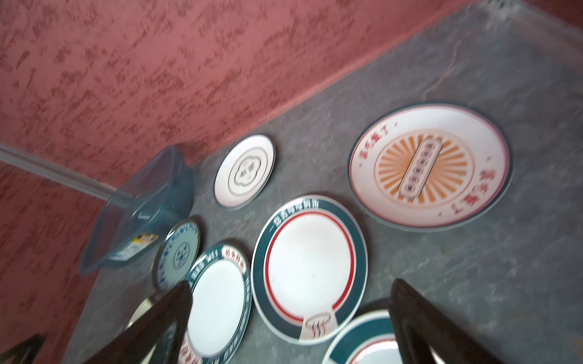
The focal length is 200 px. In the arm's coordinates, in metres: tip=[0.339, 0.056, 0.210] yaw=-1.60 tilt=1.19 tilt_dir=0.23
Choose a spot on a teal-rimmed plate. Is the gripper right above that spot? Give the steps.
Teal-rimmed plate: pixel (308, 267)
Where the gripper would land: (378, 319)
Offset right in the image ≈ -0.083 m
Offset up in the image ≈ 0.063 m
Image right, in the arm's axes = (cos(yaw), sin(yaw)) = (cos(-1.60), sin(-1.60)) = (-0.029, -1.000)
Image up, in the arm's axes = (-sin(yaw), cos(yaw)) = (1.000, -0.029)
Move = offset right × image right + offset up × image up = -0.083 × (-0.029, -1.000) + 0.063 × (1.000, -0.029) = (0.065, 0.081) m
Target = tip + move = (0.339, 0.056) + (0.065, 0.081) = (0.404, 0.137) m
Distance to move = √(0.065² + 0.081²) = 0.104 m
Lined up (within 0.02 m)? 0.104 ≥ 0.02, so no
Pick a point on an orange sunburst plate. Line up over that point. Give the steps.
Orange sunburst plate: pixel (428, 167)
Where the gripper would land: (378, 319)
Offset right in the image ≈ 0.104 m
Offset up in the image ≈ 0.153 m
Image right, in the arm's axes = (cos(yaw), sin(yaw)) = (cos(-1.60), sin(-1.60)) = (-0.029, -1.000)
Image up, in the arm's axes = (-sin(yaw), cos(yaw)) = (1.000, -0.029)
Move = offset right × image right + offset up × image up = 0.104 × (-0.029, -1.000) + 0.153 × (1.000, -0.029) = (0.150, -0.108) m
Target = tip + move = (0.339, 0.056) + (0.150, -0.108) = (0.489, -0.052) m
Distance to move = √(0.150² + (-0.108)²) = 0.185 m
Lined up to begin with (within 0.02 m)? 0.185 ≥ 0.02, so no
